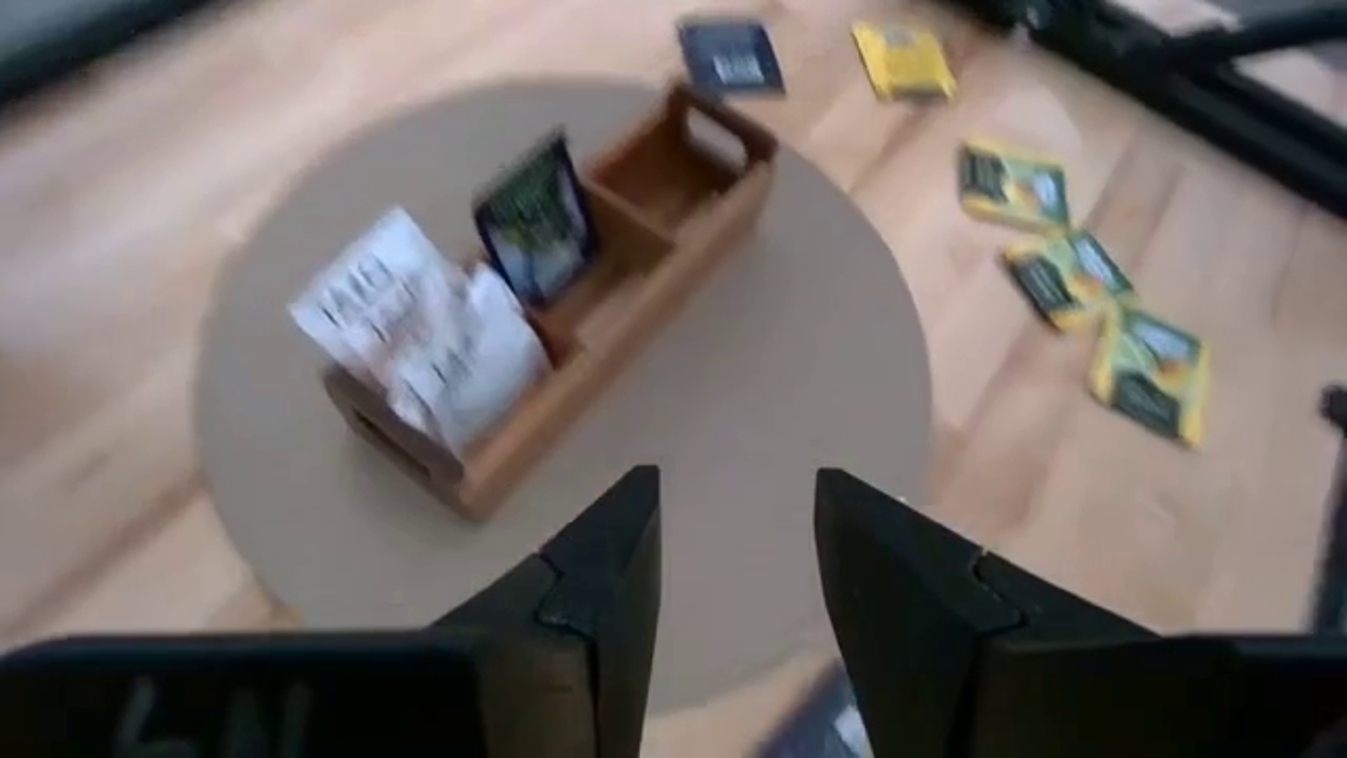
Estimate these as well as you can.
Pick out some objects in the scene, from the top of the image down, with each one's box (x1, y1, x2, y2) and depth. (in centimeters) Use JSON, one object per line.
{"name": "dark blue tea packet", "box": [680, 19, 785, 95], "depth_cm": 47.6}
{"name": "yellow tea packet", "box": [852, 21, 956, 99], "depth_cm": 50.2}
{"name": "round gray placemat", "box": [198, 80, 930, 710], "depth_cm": 38.2}
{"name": "wooden box", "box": [324, 84, 777, 520], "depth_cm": 40.6}
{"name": "yellow and green packet", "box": [958, 139, 1069, 232], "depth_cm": 46.2}
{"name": "white packet", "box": [290, 208, 545, 457], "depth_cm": 25.9}
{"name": "yellow and green packet", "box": [1002, 230, 1134, 331], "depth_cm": 43.3}
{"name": "yellow and green packet", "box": [1090, 303, 1210, 446], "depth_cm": 41.0}

